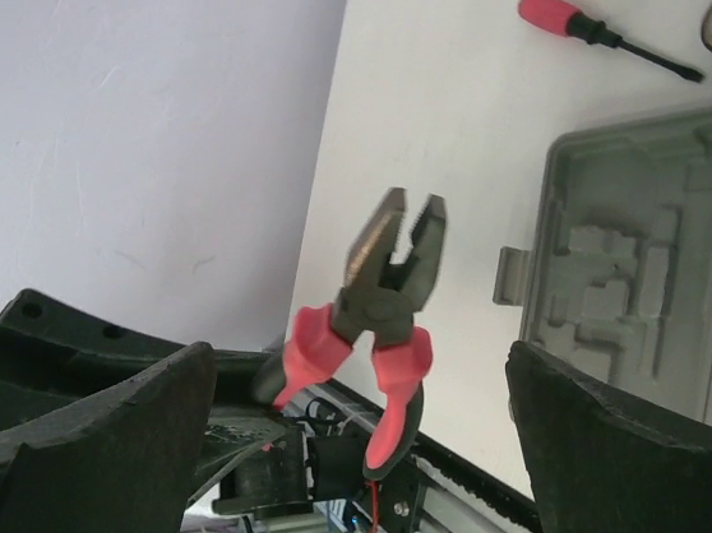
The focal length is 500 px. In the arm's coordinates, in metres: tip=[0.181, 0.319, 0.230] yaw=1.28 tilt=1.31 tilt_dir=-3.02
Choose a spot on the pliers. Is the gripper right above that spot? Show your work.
Pliers: at (380, 295)
Going straight down, the gripper lands at: (693, 367)
Offset right in the picture ≈ 0.001 m
Offset up in the picture ≈ 0.017 m
Picture right, in the arm's axes = (cos(yaw), sin(yaw)) = (cos(1.28), sin(1.28)) = (0.287, 0.958)
Picture up, in the arm's axes = (-sin(yaw), cos(yaw)) = (-0.958, 0.287)
Move = offset right · picture right + offset up · picture up = 0.001 · (0.287, 0.958) + 0.017 · (-0.958, 0.287) = (-0.016, 0.006) m
Goal = tip + move = (0.181, 0.319) + (-0.016, 0.006) = (0.165, 0.325) m
Length of the move = √((-0.016)² + 0.006²) = 0.017 m
Lined up (within 0.02 m)? 0.017 < 0.02, so yes
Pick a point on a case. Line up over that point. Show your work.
Case: at (641, 284)
Going straight down, the gripper lands at: (693, 367)
Offset right in the picture ≈ -0.021 m
Offset up in the picture ≈ 0.048 m
Picture right, in the arm's axes = (cos(yaw), sin(yaw)) = (cos(1.28), sin(1.28)) = (0.287, 0.958)
Picture up, in the arm's axes = (-sin(yaw), cos(yaw)) = (-0.958, 0.287)
Move = offset right · picture right + offset up · picture up = -0.021 · (0.287, 0.958) + 0.048 · (-0.958, 0.287) = (-0.052, -0.006) m
Goal = tip + move = (0.181, 0.319) + (-0.052, -0.006) = (0.129, 0.313) m
Length of the move = √((-0.052)² + (-0.006)²) = 0.052 m
Lined up to begin with (within 0.02 m)? 0.052 ≥ 0.02, so no
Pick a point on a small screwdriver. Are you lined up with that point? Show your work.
Small screwdriver: at (542, 10)
Going straight down, the gripper lands at: (693, 367)
Offset right in the picture ≈ -0.068 m
Offset up in the picture ≈ 0.267 m
Picture right, in the arm's axes = (cos(yaw), sin(yaw)) = (cos(1.28), sin(1.28)) = (0.287, 0.958)
Picture up, in the arm's axes = (-sin(yaw), cos(yaw)) = (-0.958, 0.287)
Move = offset right · picture right + offset up · picture up = -0.068 · (0.287, 0.958) + 0.267 · (-0.958, 0.287) = (-0.275, 0.011) m
Goal = tip + move = (0.181, 0.319) + (-0.275, 0.011) = (-0.094, 0.330) m
Length of the move = √((-0.275)² + 0.011²) = 0.275 m
Lined up (within 0.02 m)? 0.275 ≥ 0.02, so no
